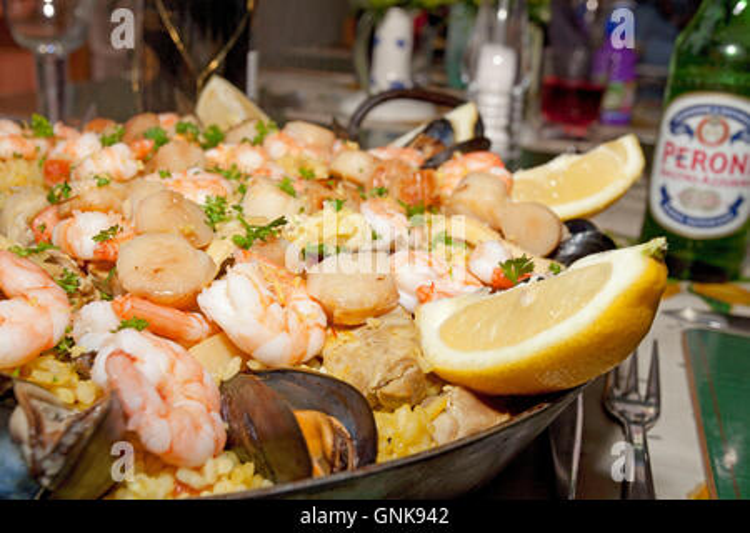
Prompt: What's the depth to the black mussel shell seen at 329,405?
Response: ~12.9 inches

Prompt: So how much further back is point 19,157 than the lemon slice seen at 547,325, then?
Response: ~7.1 inches

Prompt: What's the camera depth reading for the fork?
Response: ~17.4 inches

